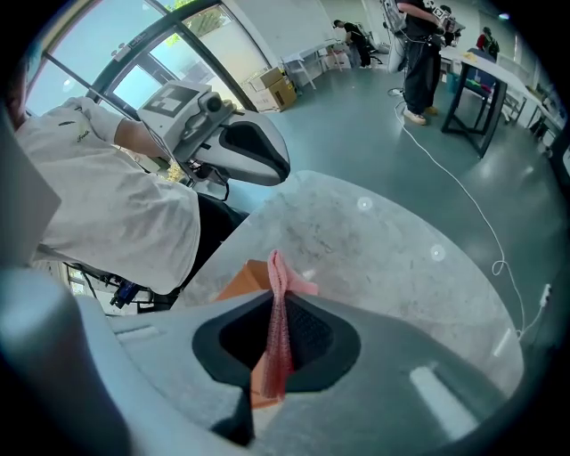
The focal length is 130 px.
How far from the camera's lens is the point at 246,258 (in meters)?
0.242

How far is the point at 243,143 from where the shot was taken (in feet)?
0.508

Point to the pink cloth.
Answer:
(282, 272)

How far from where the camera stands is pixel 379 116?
1039 millimetres

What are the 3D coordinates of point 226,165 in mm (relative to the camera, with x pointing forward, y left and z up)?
(132, 58, 63)

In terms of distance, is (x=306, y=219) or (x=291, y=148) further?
(x=291, y=148)

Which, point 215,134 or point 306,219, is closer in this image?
point 215,134

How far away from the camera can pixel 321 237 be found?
19.2cm

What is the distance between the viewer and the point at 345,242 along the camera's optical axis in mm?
174

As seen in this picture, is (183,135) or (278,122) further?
(278,122)

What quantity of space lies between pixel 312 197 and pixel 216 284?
0.253 metres

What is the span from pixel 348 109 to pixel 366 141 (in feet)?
2.271

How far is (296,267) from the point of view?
19.3cm

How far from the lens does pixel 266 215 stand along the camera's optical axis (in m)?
0.259

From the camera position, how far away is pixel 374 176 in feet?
2.982

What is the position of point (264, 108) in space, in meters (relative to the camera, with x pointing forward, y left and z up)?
(2.007, 0.298, 2.106)

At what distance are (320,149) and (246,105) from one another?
6.654 ft

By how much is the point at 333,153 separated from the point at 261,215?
124.3cm
